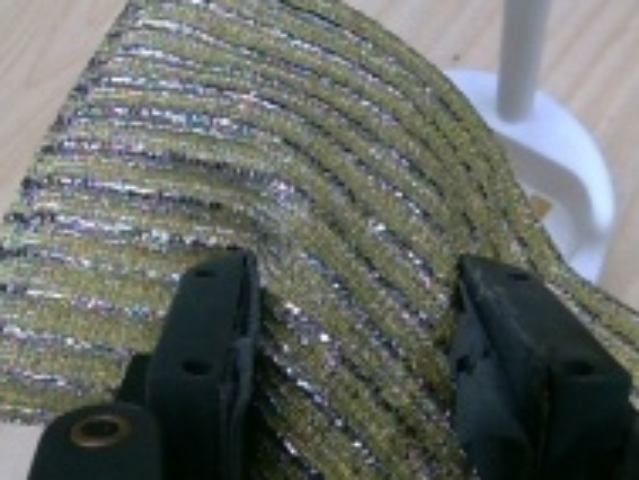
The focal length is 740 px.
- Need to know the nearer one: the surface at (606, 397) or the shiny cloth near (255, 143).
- the surface at (606, 397)
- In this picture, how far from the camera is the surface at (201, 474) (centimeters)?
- 7.4 cm
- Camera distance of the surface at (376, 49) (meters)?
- 0.125 m
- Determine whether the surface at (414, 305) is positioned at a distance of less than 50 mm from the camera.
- no
